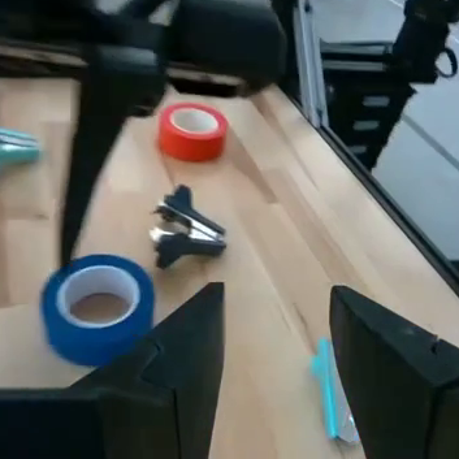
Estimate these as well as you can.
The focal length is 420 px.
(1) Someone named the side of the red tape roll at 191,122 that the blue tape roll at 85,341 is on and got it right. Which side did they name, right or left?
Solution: left
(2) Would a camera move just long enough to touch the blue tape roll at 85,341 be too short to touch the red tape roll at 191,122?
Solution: yes
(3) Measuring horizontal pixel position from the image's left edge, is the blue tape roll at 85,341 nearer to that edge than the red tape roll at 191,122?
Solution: yes
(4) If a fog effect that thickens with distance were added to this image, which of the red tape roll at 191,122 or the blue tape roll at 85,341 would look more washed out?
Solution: the red tape roll
